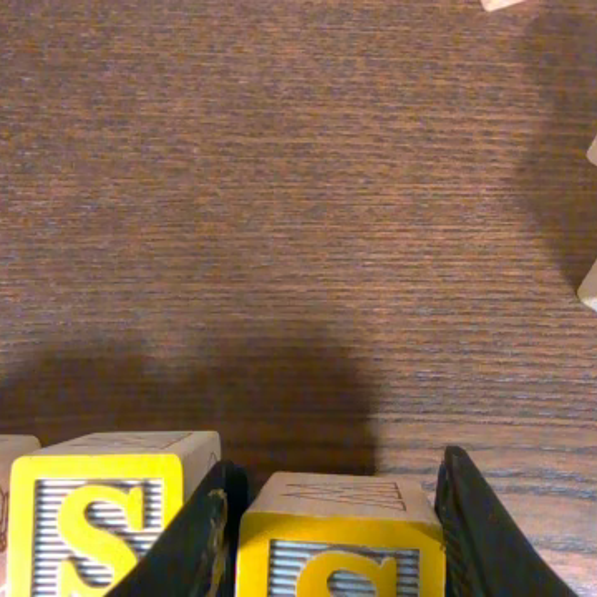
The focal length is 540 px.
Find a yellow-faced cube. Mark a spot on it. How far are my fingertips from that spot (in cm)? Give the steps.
Where the fingertips would meet: at (321, 490), depth ≈ 9.5 cm
Yellow-faced cube: at (339, 531), depth ≈ 7.5 cm
Forward = object depth - fingertip depth = 7.5 - 9.5 = -2.0 cm
Right of the fingertips ≈ 0.3 cm
Down from the fingertips ≈ -0.1 cm
Total distance = √(forward² + right² + down²) = √((-2.0)² + 0.3² + (-0.1)²) = 2.0 cm
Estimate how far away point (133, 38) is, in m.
0.134
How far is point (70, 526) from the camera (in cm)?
9.0
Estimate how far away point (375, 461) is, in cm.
12.0
